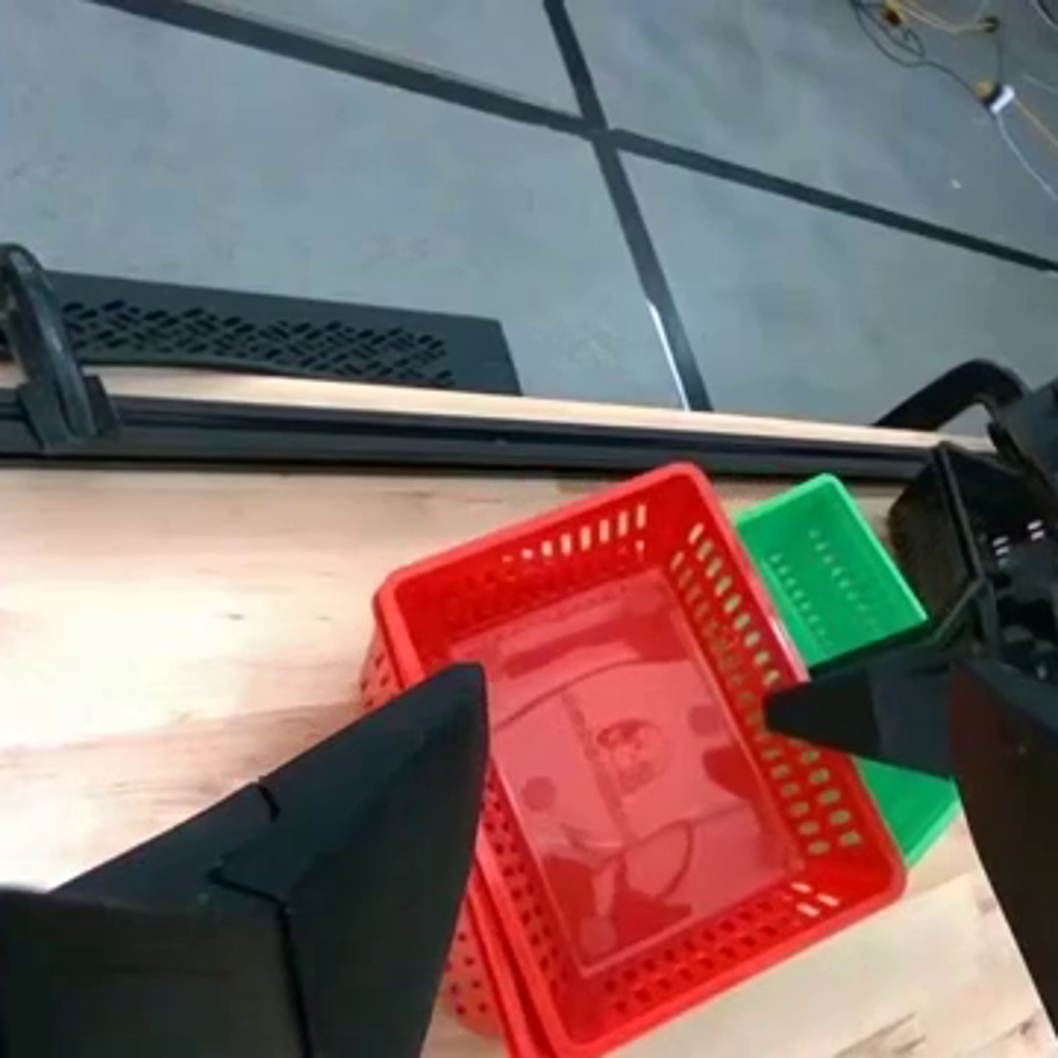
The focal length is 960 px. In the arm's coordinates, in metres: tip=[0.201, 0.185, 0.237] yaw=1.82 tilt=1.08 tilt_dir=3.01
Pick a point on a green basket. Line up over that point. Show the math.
Green basket: pixel (827, 568)
Spot straight below the gripper: (187, 1003)
Offset right in the picture ~ 0.242 m
Offset up in the picture ~ 0.212 m
Picture right, in the arm's axes = (cos(yaw), sin(yaw)) = (cos(1.82), sin(1.82)) = (-0.247, 0.969)
Picture up, in the arm's axes = (-sin(yaw), cos(yaw)) = (-0.969, -0.247)
Move = offset right * picture right + offset up * picture up = 0.242 * (-0.247, 0.969) + 0.212 * (-0.969, -0.247) = (-0.265, 0.182) m
Target = tip + move = (0.201, 0.185) + (-0.265, 0.182) = (-0.064, 0.367) m
Distance to move = sqrt((-0.265)**2 + 0.182**2) = 0.321 m
Already lined up (within 0.02 m)? 0.321 >= 0.02, so no
